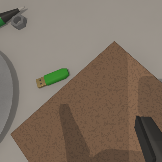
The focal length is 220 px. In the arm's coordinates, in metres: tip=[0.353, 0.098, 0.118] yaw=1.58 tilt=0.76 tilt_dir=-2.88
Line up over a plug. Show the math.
Plug: at (52, 78)
Spot straight below the gripper: (95, 135)
Error right in the image ≈ -0.062 m
Error up in the image ≈ 0.073 m
Image right, in the arm's axes = (cos(yaw), sin(yaw)) = (cos(1.58), sin(1.58)) = (-0.009, 1.000)
Image up, in the arm's axes = (-sin(yaw), cos(yaw)) = (-1.000, -0.009)
Move = error right × image right + error up × image up = -0.062 × (-0.009, 1.000) + 0.073 × (-1.000, -0.009) = (-0.072, -0.063) m
Goal = tip + move = (0.353, 0.098) + (-0.072, -0.063) = (0.281, 0.035) m
Distance to move = √((-0.072)² + (-0.063)²) = 0.096 m
Lined up to begin with (within 0.02 m)? 0.096 ≥ 0.02, so no
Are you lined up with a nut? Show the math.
Nut: at (17, 19)
Spot straight below the gripper: (95, 135)
Error right in the image ≈ -0.128 m
Error up in the image ≈ 0.170 m
Image right, in the arm's axes = (cos(yaw), sin(yaw)) = (cos(1.58), sin(1.58)) = (-0.009, 1.000)
Image up, in the arm's axes = (-sin(yaw), cos(yaw)) = (-1.000, -0.009)
Move = error right × image right + error up × image up = -0.128 × (-0.009, 1.000) + 0.170 × (-1.000, -0.009) = (-0.169, -0.130) m
Goal = tip + move = (0.353, 0.098) + (-0.169, -0.130) = (0.184, -0.032) m
Distance to move = √((-0.169)² + (-0.130)²) = 0.213 m
Lined up (within 0.02 m)? 0.213 ≥ 0.02, so no
